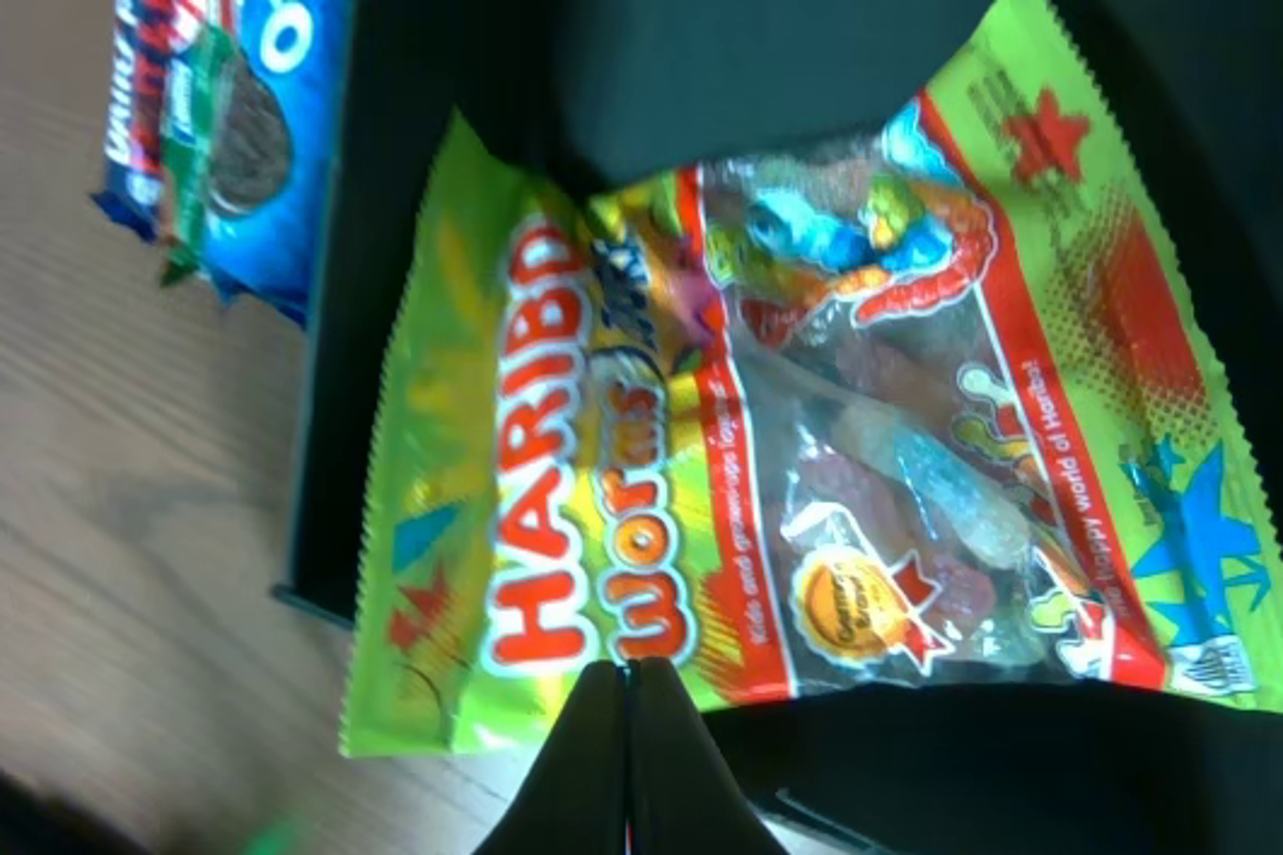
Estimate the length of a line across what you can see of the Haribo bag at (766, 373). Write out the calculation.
True size ≈ 15.8 cm
Edge pixels: (384, 390), (1212, 355)
Size in the image = √((1212 − 384)² + (390 − 355)²) = 829 px
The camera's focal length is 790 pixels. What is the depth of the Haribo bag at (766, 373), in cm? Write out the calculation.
Depth = focal length × true size / size in the image = 790 × 15.8 / 829 = 15.1 cm
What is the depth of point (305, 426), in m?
0.17
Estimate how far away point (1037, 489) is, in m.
0.15
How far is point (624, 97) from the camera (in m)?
0.21
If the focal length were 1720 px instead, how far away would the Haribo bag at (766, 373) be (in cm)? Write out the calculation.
Depth = focal length × true size / size in the image = 1720 × 15.8 / 829 = 32.8 cm
